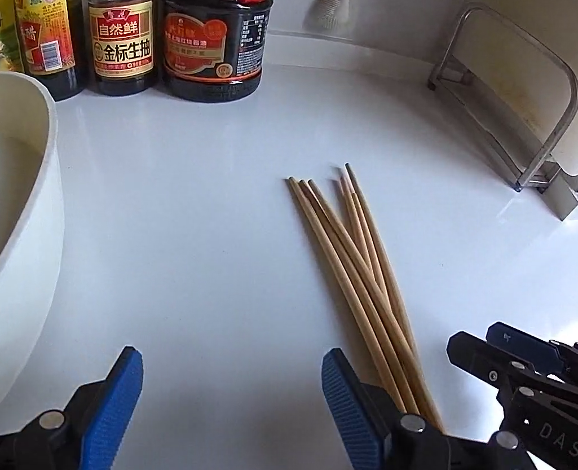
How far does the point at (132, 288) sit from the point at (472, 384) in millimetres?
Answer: 226
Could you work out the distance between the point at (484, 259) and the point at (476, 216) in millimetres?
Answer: 51
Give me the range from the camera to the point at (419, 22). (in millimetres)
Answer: 392
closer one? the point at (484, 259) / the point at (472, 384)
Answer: point at (472, 384)
